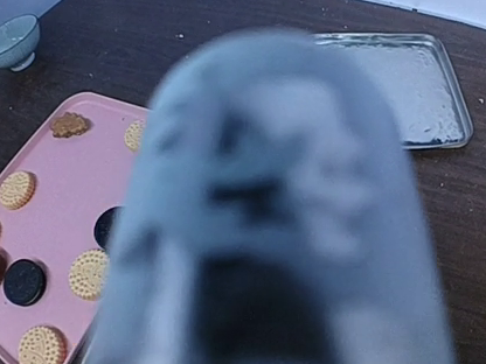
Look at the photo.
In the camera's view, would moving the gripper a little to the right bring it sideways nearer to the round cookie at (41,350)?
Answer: No.
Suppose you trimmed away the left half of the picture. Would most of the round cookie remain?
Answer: No.
